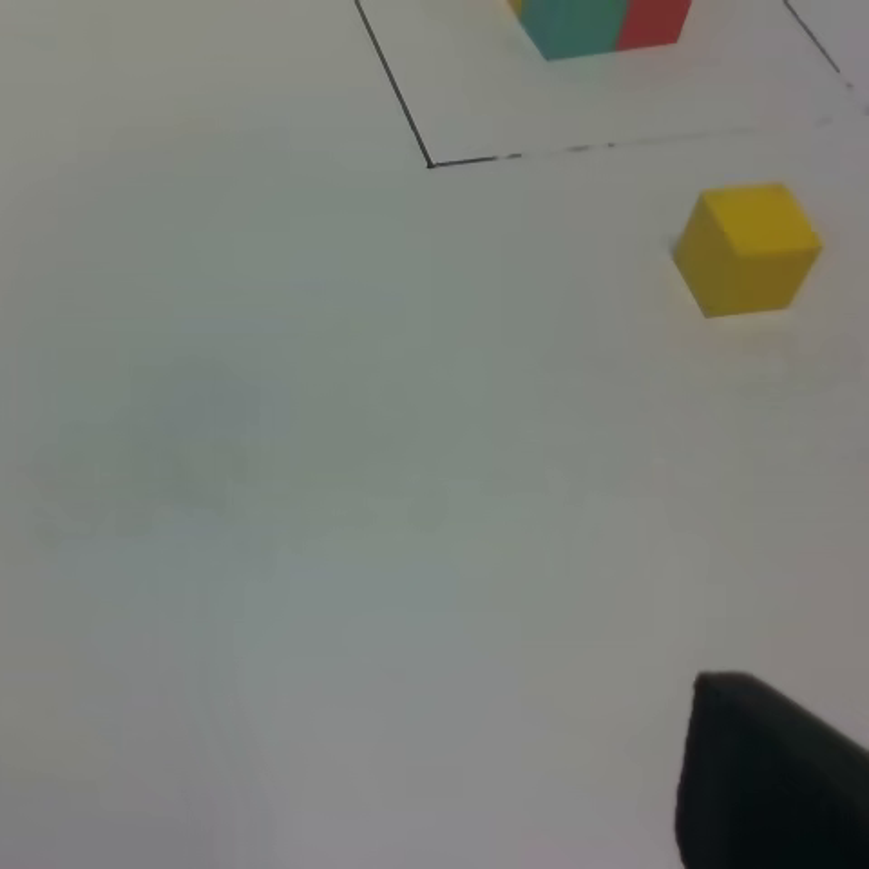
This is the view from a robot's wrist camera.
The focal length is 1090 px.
How far from the camera would you say the teal-green cube at (x=589, y=35) is? Give it in cm. Just the number. -> 58.5
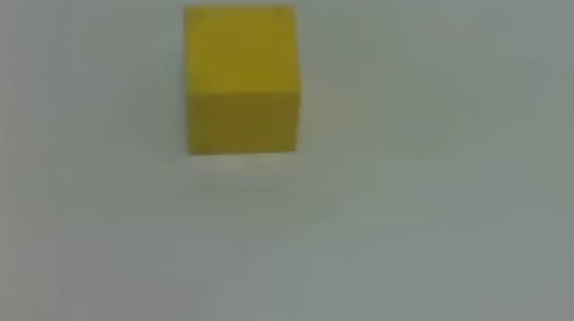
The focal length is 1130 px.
How far from the camera would you say the yellow cube at (x=240, y=49) is? Give it in cm. Just the number. -> 40.0
